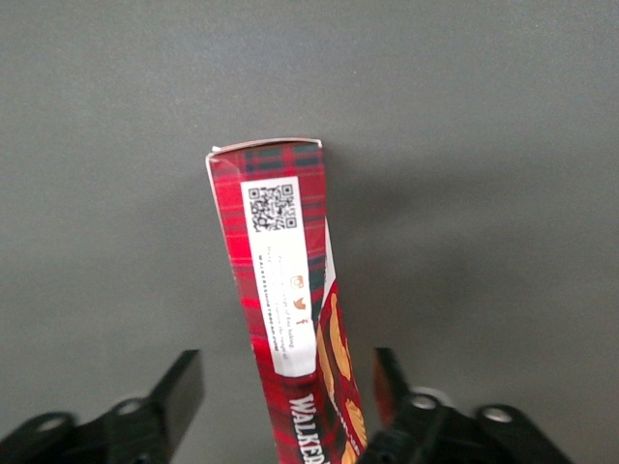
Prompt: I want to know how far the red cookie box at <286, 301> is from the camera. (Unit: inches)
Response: 5.2 in

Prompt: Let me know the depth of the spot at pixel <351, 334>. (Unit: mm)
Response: 255 mm

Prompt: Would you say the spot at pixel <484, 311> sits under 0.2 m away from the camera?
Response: no

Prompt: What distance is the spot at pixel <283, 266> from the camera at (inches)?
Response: 5.1 in

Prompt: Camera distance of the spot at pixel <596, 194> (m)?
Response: 0.233 m

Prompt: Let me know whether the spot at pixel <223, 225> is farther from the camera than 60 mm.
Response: yes

